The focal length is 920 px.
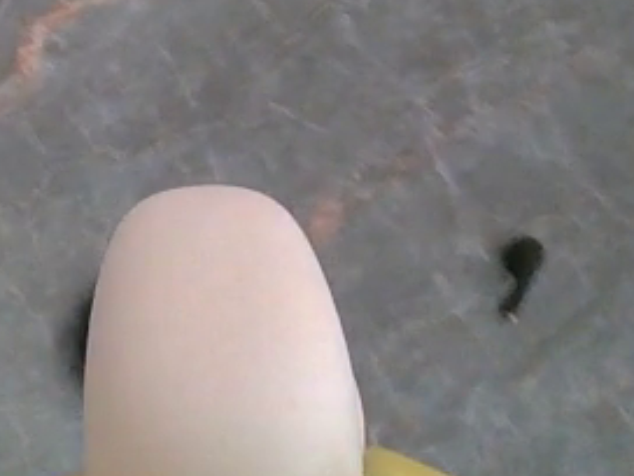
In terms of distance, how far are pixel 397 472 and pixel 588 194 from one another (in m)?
0.335

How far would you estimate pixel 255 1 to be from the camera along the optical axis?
32.6 centimetres

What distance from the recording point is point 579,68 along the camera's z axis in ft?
1.368

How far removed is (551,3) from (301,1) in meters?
0.137

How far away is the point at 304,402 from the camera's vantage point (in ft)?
0.209

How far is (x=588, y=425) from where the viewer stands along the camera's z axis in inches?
14.37

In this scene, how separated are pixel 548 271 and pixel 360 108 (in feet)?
0.333

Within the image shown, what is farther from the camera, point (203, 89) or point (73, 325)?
point (203, 89)

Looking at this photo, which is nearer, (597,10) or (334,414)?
(334,414)

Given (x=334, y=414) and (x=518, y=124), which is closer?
(x=334, y=414)

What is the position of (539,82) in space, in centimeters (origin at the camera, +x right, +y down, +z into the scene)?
(9.4, -6.6, 39.9)

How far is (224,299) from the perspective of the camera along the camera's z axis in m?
0.067

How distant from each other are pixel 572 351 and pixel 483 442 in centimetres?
6.0

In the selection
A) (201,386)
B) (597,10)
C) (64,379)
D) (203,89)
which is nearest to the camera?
(201,386)

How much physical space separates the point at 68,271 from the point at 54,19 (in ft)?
0.266

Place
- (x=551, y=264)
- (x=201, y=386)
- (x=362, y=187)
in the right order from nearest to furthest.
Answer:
(x=201, y=386), (x=362, y=187), (x=551, y=264)

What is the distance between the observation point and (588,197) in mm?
398

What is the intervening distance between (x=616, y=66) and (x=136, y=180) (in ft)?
0.823

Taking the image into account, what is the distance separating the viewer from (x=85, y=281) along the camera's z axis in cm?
26.6

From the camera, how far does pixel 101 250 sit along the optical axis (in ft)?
0.889

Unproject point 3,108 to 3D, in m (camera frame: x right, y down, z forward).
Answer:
(-0.094, -0.039, 0.264)

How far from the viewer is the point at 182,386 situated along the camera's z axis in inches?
2.45

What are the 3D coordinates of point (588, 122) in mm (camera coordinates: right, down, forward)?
(117, -51, 411)
